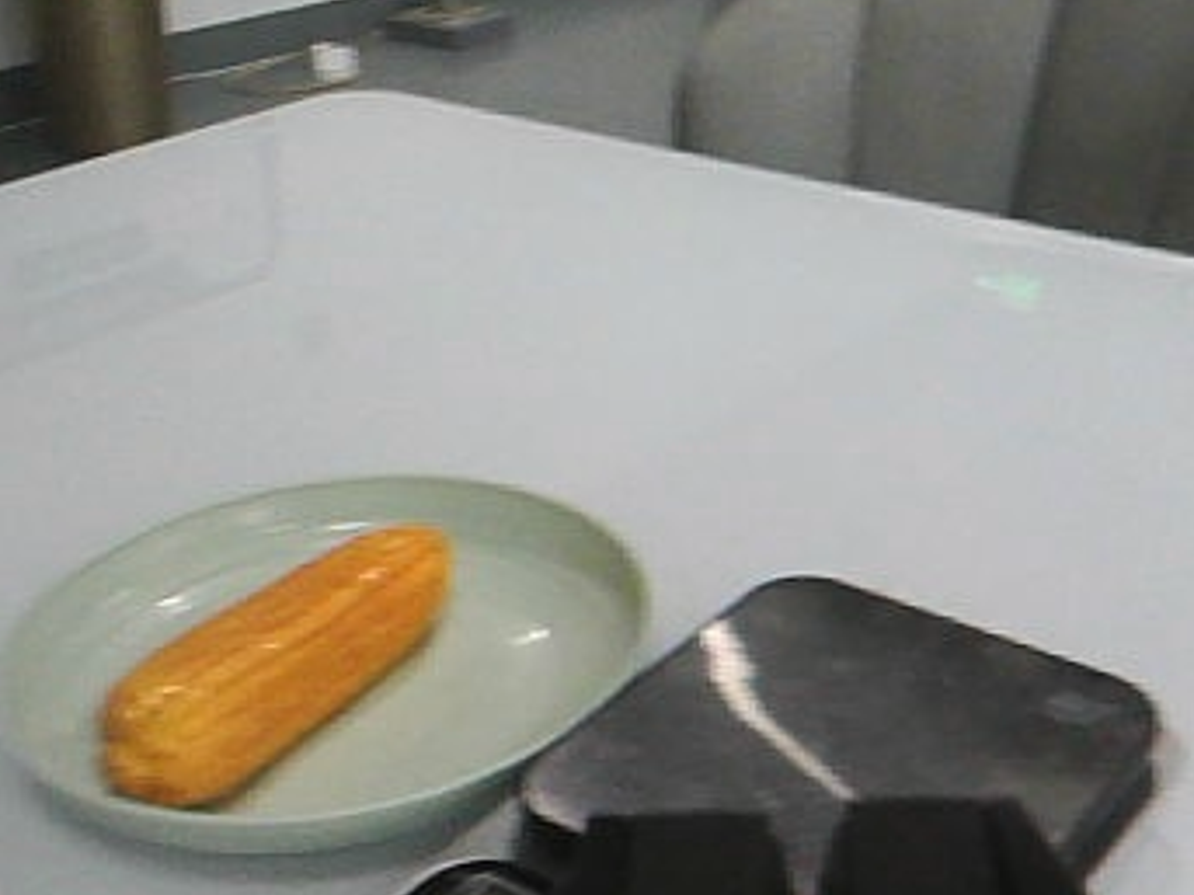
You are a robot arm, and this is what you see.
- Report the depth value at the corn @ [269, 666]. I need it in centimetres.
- 49.4 centimetres
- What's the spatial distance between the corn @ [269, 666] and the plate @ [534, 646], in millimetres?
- 97 millimetres
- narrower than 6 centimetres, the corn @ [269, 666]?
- Yep
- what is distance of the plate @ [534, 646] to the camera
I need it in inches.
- 22.2 inches
